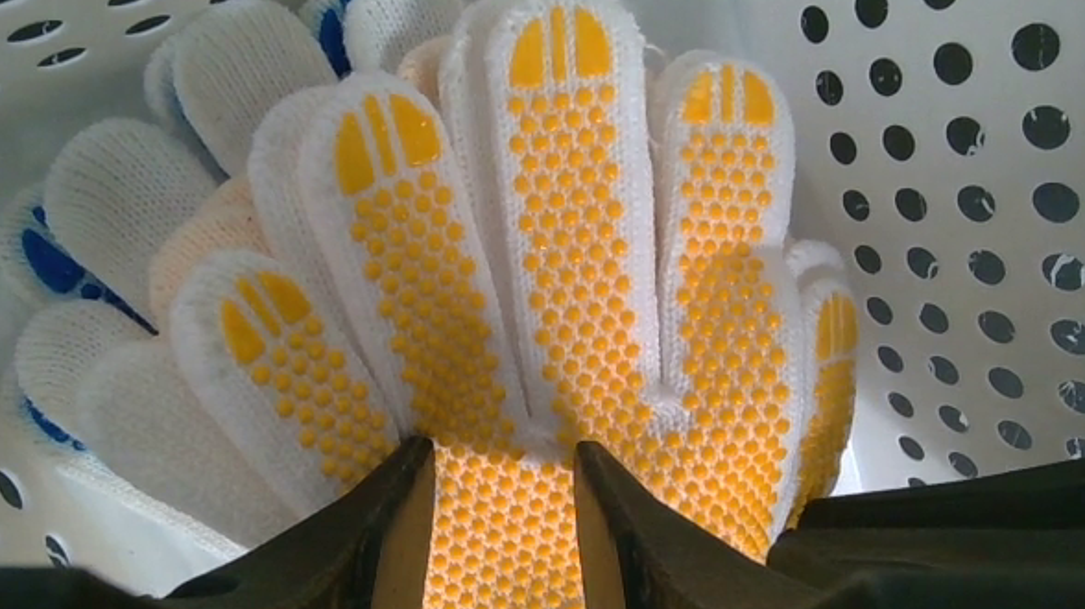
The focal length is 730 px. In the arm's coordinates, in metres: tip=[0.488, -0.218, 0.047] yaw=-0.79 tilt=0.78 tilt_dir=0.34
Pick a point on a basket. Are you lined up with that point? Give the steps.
Basket: at (936, 47)
Spot straight below the gripper: (502, 456)
Error right in the picture: about 0.082 m
Error up in the picture: about 0.082 m
Picture right, in the arm's axes = (cos(yaw), sin(yaw)) = (cos(-0.79), sin(-0.79)) = (0.704, -0.710)
Picture up, in the arm's axes = (-sin(yaw), cos(yaw)) = (0.710, 0.704)
Move = error right * picture right + error up * picture up = 0.082 * (0.704, -0.710) + 0.082 * (0.710, 0.704) = (0.116, 0.000) m
Goal = tip + move = (0.488, -0.218) + (0.116, 0.000) = (0.604, -0.218) m
Distance to move = sqrt(0.116^2 + 0.000^2) = 0.116 m
Lined up (within 0.02 m)? 0.116 >= 0.02, so no
